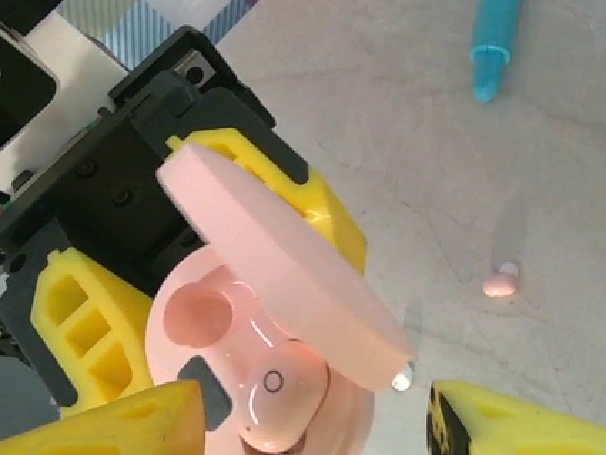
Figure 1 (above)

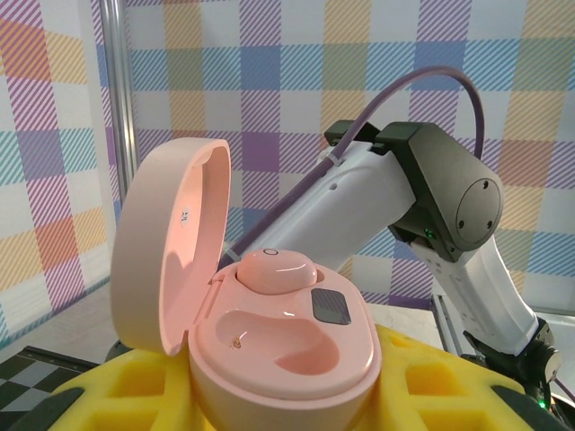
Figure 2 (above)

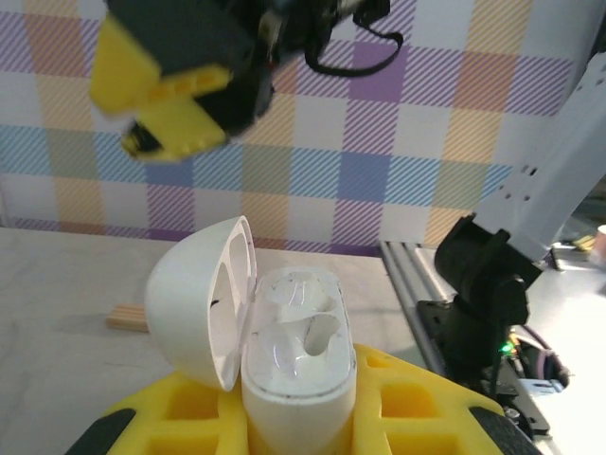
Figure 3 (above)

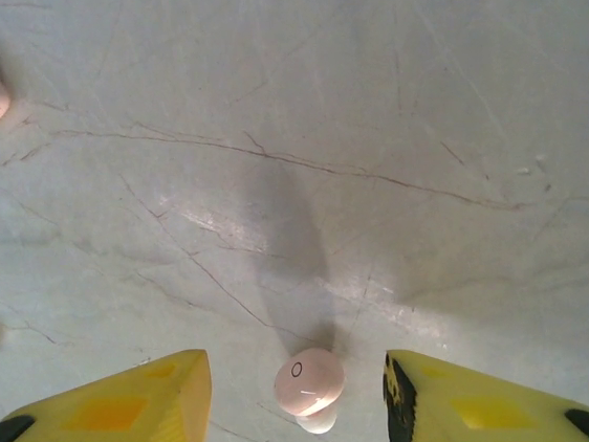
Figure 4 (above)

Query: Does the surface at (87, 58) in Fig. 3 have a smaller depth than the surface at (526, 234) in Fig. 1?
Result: no
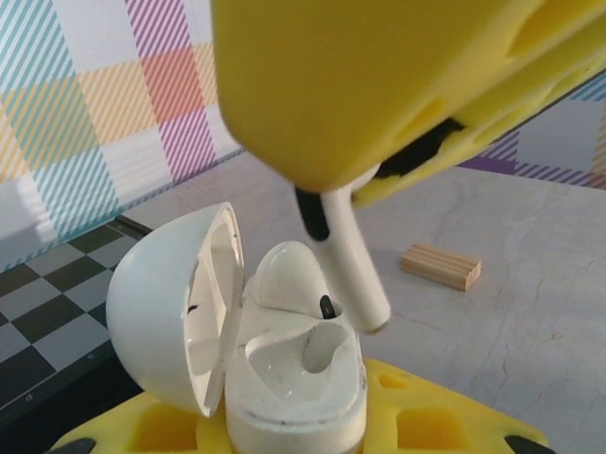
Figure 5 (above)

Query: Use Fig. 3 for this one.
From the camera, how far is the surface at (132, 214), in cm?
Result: ~70.4 cm
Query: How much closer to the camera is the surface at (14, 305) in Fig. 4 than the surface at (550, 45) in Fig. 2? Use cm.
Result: 45.9 cm
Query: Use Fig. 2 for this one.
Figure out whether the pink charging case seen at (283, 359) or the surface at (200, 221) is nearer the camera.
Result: the pink charging case seen at (283, 359)
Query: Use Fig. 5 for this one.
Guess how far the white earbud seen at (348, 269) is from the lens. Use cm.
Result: ~5.0 cm
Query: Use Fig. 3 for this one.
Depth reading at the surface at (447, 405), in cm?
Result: ~6.2 cm
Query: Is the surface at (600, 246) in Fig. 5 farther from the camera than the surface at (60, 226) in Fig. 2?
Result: no
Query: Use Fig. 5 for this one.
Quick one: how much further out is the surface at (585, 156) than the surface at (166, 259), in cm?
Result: ~49.7 cm
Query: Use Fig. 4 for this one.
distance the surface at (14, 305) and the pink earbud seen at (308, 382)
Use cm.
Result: ~11.5 cm
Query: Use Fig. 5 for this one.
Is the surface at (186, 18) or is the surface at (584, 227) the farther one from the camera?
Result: the surface at (186, 18)
